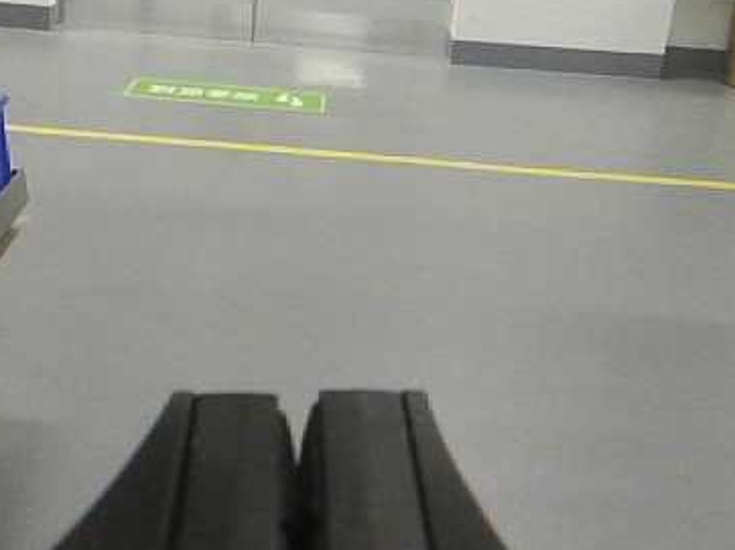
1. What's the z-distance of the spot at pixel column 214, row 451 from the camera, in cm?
around 10.8 centimeters
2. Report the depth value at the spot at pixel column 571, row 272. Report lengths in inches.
around 99.8 inches
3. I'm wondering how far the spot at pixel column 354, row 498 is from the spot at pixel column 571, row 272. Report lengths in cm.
around 248.4 centimeters
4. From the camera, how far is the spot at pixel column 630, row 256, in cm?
around 267.1 centimeters
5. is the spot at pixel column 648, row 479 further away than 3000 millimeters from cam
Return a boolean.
false
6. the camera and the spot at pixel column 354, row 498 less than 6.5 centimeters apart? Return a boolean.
false
